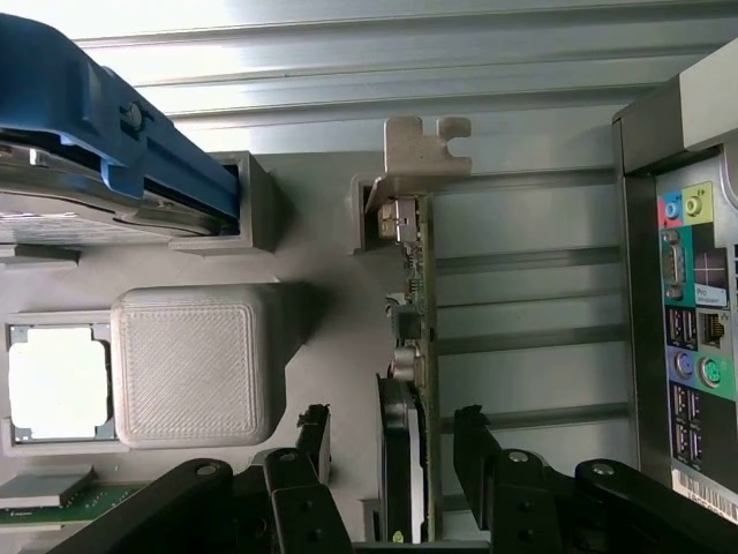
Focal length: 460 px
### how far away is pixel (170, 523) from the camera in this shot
3.2 in

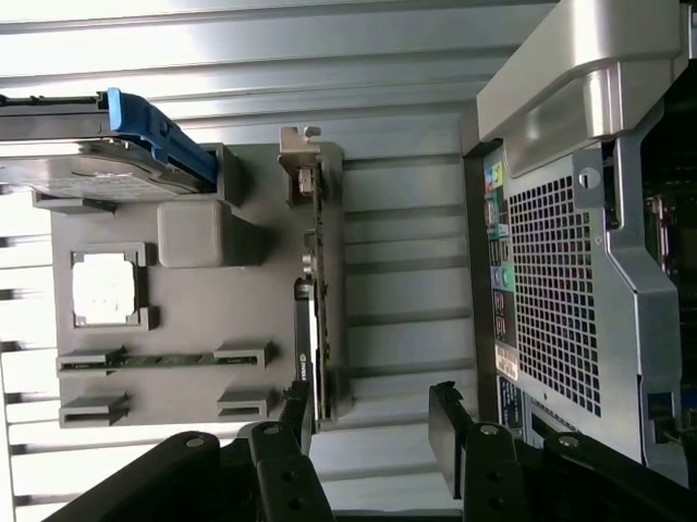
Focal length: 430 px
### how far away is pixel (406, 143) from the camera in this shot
12.8 in

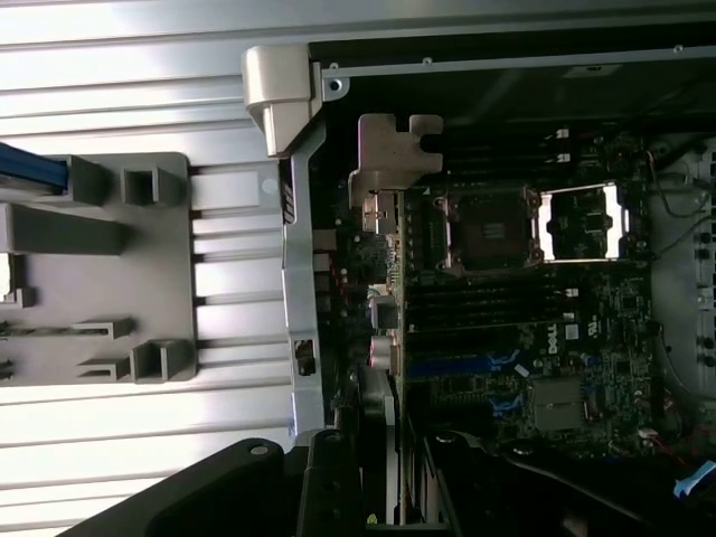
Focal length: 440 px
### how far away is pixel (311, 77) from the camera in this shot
9.2 in

